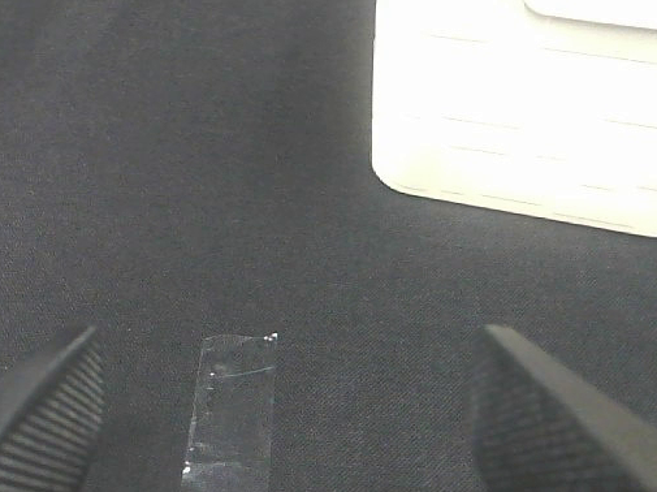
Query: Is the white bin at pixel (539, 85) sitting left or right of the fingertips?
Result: Right, no doubt.
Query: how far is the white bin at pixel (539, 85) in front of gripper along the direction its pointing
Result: Roughly 23.7cm.
